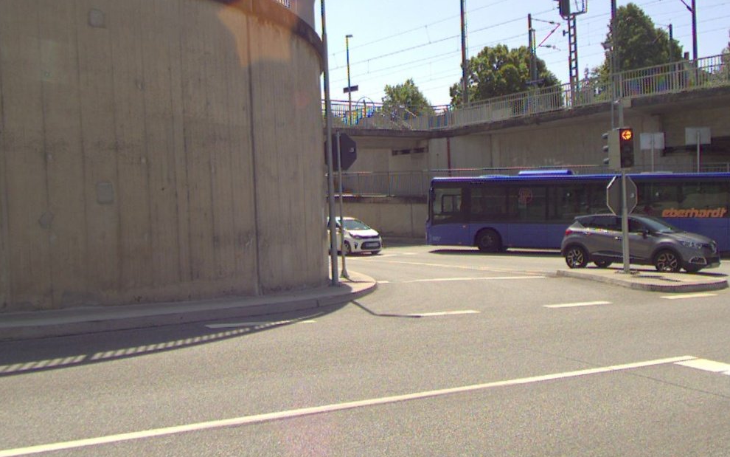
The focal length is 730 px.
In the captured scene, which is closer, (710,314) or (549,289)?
(710,314)

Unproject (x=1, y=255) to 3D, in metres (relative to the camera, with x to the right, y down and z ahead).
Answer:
(-4.45, 0.32, 8.57)

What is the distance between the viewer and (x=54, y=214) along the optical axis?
9019 mm

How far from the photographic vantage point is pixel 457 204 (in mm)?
30101

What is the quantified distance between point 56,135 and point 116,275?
1959 millimetres

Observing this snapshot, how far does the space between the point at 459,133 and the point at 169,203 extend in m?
30.6

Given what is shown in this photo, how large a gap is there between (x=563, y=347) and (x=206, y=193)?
575 centimetres

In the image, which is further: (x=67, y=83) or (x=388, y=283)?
(x=388, y=283)

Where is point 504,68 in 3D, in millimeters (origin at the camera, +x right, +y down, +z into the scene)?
(14046, -15663, 74621)

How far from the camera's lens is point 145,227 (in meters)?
10.1

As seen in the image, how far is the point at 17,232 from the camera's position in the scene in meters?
8.70

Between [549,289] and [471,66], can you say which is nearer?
[549,289]

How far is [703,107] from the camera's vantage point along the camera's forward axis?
32.1m

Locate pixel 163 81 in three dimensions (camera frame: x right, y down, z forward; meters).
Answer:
(-2.95, -2.05, 10.34)

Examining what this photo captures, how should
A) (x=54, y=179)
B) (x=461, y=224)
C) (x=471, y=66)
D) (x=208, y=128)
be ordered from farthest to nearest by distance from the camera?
1. (x=471, y=66)
2. (x=461, y=224)
3. (x=208, y=128)
4. (x=54, y=179)

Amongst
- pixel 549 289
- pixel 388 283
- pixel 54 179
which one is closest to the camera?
pixel 54 179

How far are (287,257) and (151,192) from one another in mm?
3750

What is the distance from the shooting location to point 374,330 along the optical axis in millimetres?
8454

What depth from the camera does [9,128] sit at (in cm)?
861

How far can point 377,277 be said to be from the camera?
55.2 feet

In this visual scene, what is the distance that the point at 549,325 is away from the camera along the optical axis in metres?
9.30

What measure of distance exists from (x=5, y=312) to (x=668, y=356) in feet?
23.7

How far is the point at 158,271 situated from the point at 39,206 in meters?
1.98
